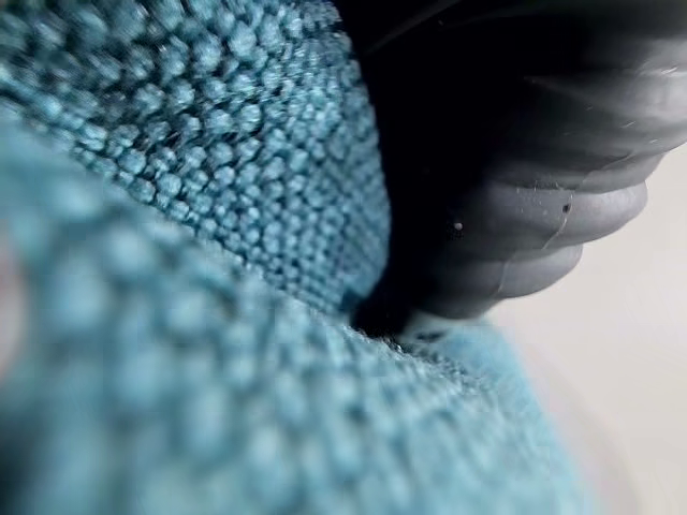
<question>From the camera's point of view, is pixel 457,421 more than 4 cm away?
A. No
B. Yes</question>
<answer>B</answer>
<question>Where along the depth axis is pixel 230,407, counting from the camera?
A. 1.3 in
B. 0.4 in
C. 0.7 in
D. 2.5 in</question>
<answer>D</answer>
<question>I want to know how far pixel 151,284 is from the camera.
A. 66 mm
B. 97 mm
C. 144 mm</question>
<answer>A</answer>
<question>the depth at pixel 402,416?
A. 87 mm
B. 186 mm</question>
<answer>A</answer>
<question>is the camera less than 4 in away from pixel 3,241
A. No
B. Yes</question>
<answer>B</answer>
